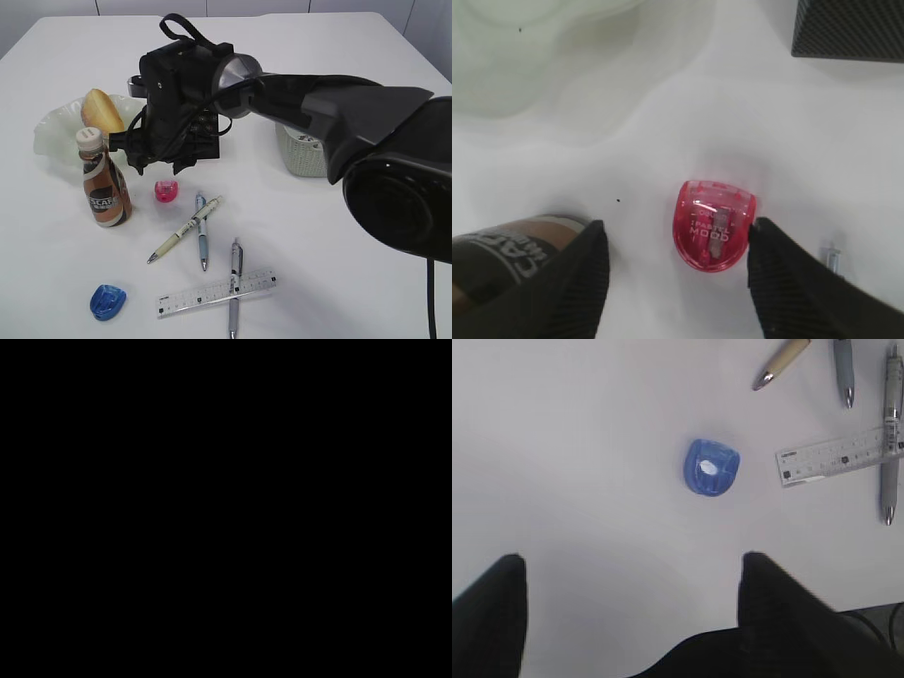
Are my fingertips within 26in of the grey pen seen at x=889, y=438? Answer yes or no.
Yes
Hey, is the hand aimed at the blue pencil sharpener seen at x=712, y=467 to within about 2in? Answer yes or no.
No
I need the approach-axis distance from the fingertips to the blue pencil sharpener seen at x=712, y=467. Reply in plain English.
8.8in or so.
